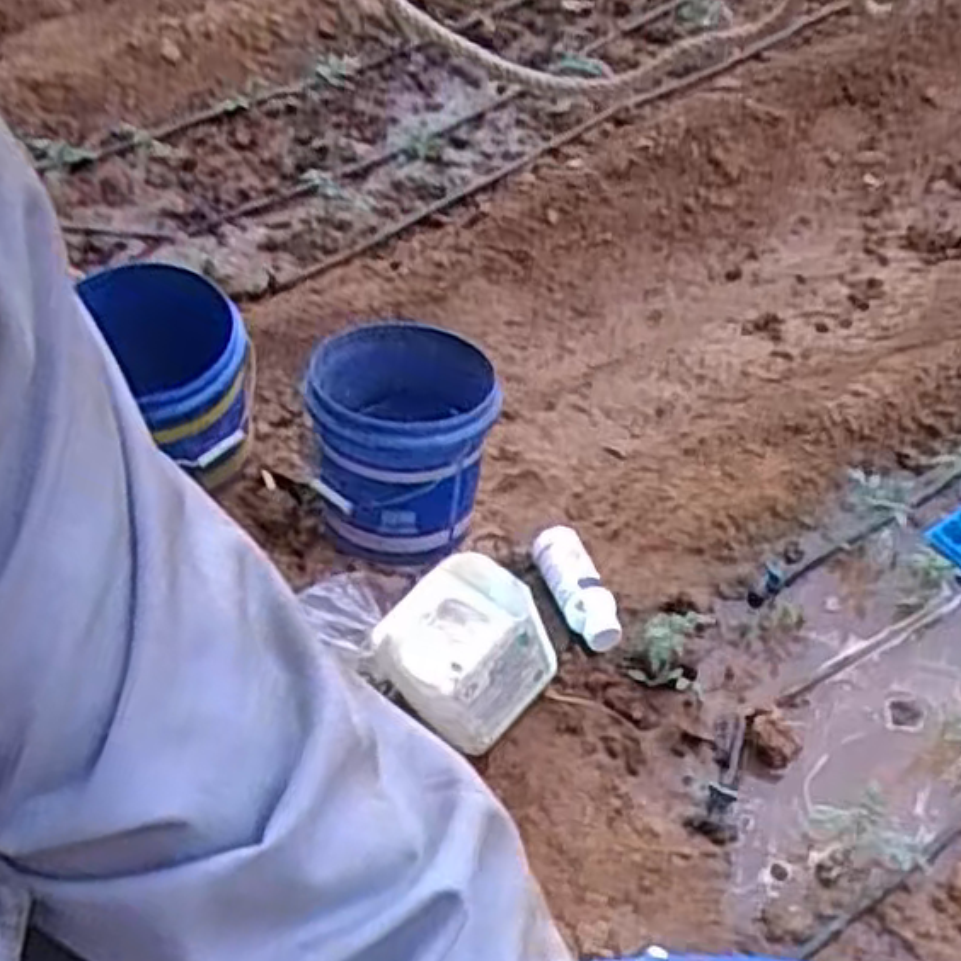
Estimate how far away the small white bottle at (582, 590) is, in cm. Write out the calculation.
Edges: (545, 529), (611, 650)
Physical size ≈ 19.7 cm
Apparent size = √((611 − 545)² + (650 − 529)²) = 138 px
Focal length ≈ 1160 px
Depth = focal length × physical size ÷ apparent size = 1160 × 19.7 ÷ 138 = 165.6 cm
